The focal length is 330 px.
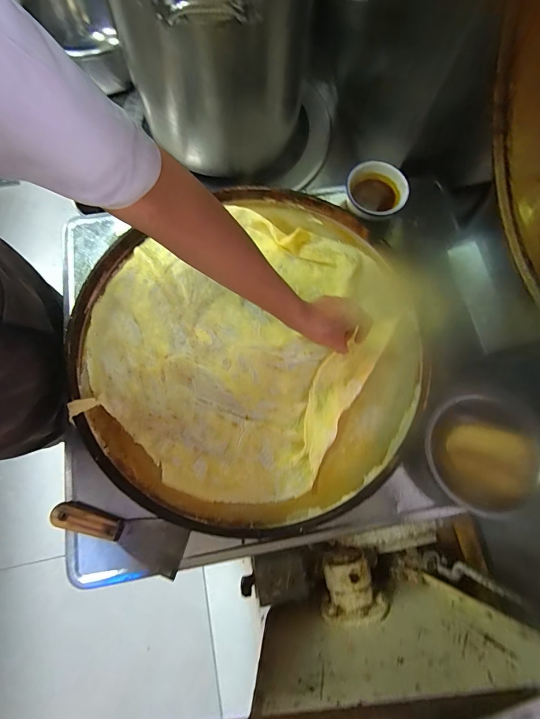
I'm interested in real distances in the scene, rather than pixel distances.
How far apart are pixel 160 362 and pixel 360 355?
301 millimetres

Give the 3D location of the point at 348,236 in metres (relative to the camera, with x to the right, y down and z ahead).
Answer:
(0.135, -0.212, 0.557)

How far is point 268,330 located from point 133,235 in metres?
0.277

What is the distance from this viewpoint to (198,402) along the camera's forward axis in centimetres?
47.4

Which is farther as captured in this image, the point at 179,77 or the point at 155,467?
the point at 179,77

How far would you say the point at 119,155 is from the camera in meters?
0.234

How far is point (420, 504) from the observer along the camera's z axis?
19.09 inches

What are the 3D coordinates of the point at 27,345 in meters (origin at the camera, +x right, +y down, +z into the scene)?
(-0.341, -0.021, 0.458)

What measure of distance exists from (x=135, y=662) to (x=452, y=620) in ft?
3.363

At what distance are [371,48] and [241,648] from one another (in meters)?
1.870

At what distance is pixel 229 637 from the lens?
1059mm

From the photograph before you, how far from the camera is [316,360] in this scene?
19.49 inches

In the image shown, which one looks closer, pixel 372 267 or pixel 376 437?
pixel 376 437

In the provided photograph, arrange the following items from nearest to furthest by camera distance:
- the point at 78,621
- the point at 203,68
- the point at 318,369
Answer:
the point at 318,369 < the point at 203,68 < the point at 78,621

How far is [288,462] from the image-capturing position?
17.95 inches

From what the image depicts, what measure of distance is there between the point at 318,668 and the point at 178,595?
0.931 m

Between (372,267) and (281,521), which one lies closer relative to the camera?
(281,521)

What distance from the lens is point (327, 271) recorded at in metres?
0.538

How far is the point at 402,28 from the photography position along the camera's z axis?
2.810 feet

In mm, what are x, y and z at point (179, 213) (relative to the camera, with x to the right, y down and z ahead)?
(-84, -135, 299)

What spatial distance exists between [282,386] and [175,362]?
16.3cm

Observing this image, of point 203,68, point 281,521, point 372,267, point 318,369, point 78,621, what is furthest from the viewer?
point 78,621

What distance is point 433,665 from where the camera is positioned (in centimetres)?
41.6
